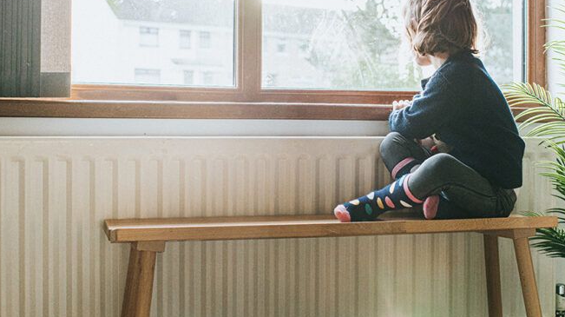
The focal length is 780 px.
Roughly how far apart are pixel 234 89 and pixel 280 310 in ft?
2.34

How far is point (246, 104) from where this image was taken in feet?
7.95

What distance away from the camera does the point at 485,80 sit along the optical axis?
219cm

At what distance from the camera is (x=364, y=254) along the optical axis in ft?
7.87

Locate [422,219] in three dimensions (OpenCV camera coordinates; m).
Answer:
(0.38, 0.16, 2.07)

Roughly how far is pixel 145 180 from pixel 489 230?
976 millimetres

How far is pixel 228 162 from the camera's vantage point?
7.51ft

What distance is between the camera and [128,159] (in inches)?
86.7

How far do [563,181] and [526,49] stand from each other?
2.07 feet

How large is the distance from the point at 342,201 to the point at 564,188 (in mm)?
714

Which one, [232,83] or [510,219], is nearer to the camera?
[510,219]

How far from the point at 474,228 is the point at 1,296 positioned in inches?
50.3

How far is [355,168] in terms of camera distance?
2.39 m

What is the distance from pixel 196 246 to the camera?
2.26 meters

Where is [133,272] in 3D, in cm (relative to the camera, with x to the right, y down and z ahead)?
(-39, 29, 204)

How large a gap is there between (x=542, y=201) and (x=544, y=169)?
0.35ft

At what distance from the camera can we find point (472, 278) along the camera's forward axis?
249 cm

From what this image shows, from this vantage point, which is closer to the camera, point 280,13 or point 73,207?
point 73,207

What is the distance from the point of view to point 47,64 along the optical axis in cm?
225

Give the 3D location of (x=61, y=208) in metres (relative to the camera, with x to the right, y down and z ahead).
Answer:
(-0.60, 0.13, 2.15)

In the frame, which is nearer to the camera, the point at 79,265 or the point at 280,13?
the point at 79,265
